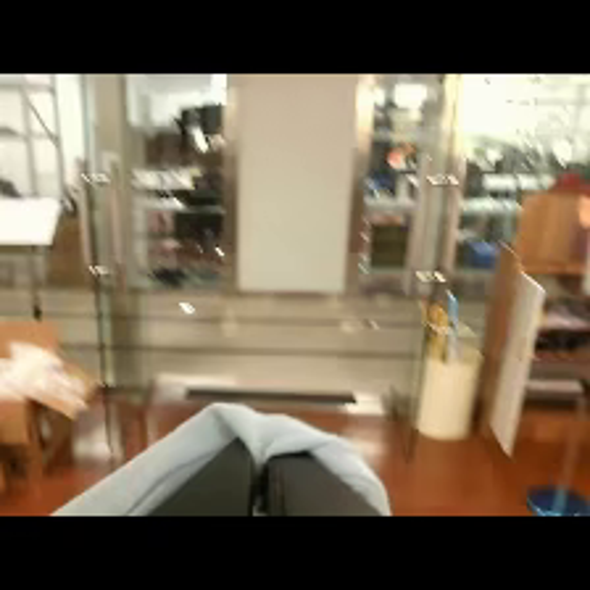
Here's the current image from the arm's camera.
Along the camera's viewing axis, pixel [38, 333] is 9.0 ft out.
